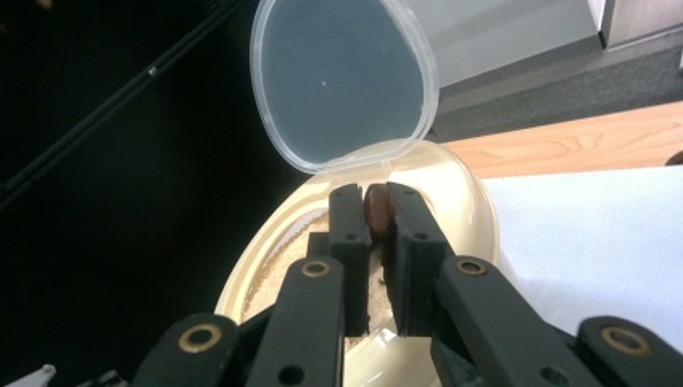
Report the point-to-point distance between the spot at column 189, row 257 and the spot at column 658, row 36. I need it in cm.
189.5 centimetres
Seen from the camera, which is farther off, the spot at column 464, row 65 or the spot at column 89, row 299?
the spot at column 464, row 65
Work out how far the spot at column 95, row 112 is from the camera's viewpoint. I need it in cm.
102.2 centimetres
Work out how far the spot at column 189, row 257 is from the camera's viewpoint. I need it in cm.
119.9 centimetres
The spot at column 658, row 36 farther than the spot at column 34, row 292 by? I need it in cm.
37.2 centimetres
